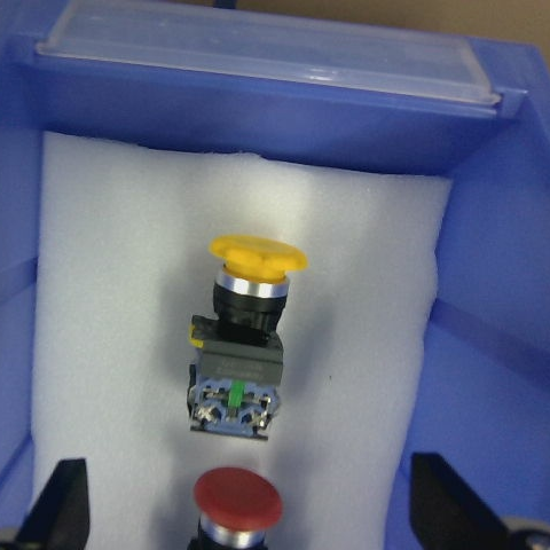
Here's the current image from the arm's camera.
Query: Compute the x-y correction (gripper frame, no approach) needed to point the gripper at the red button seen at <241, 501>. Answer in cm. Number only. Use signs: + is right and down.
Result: 0.3, 4.4
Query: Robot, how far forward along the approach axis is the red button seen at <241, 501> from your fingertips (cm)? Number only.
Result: 5.9
